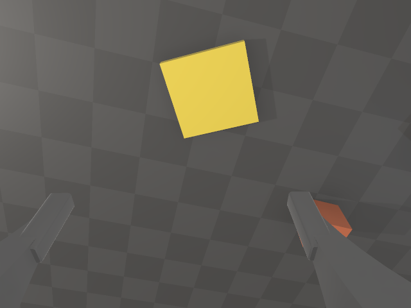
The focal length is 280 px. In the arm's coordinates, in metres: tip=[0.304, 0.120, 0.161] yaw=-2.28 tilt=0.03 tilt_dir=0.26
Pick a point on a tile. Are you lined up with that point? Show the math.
Tile: at (211, 89)
Going straight down, the gripper lands at: (197, 83)
Gap right in the picture ≈ 0.014 m
Gap up in the picture ≈ -0.005 m
Picture right, in the arm's axes = (cos(yaw), sin(yaw)) = (cos(-2.28), sin(-2.28)) = (-0.651, -0.759)
Picture up, in the arm's axes = (-sin(yaw), cos(yaw)) = (0.759, -0.651)
Move = gap right × picture right + gap up × picture up = 0.014 × (-0.651, -0.759) + (-0.005) × (0.759, -0.651) = (-0.013, -0.007) m
Target = tip + move = (0.304, 0.120) + (-0.013, -0.007) = (0.291, 0.113) m
Distance to move = √((-0.013)² + (-0.007)²) = 0.015 m
Lined up (within 0.02 m)? 0.015 < 0.02, so yes
